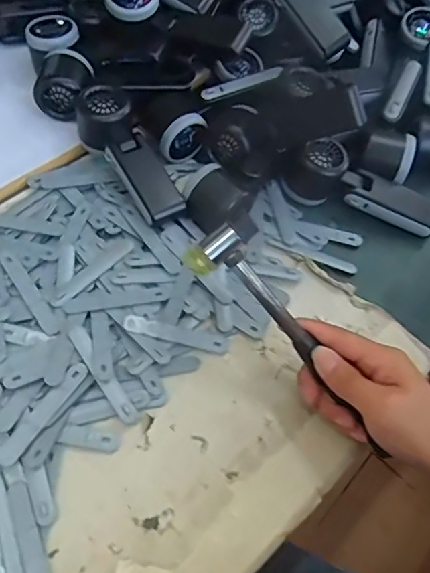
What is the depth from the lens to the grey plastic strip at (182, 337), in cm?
45.8
